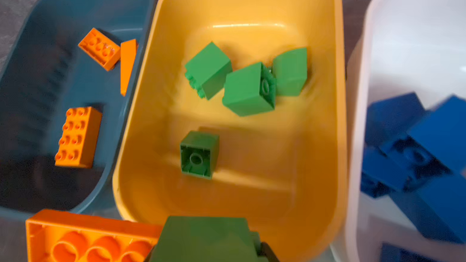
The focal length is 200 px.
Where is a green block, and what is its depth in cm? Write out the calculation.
Location: (208, 68)
Edge pixels: (192, 86), (226, 56)
Size in the image = sqrt((226 - 192)^2 + (86 - 56)^2) = 45 px
Real size ≈ 4.5 cm
Depth = focal length * real size / size in the image = 200 * 4.5 / 45 = 20.0 cm
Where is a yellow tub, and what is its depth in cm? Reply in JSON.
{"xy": [264, 11], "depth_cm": 22.9}
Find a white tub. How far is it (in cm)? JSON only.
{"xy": [426, 49], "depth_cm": 19.6}
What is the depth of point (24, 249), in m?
0.226
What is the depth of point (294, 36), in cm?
22.9
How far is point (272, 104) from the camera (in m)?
0.195
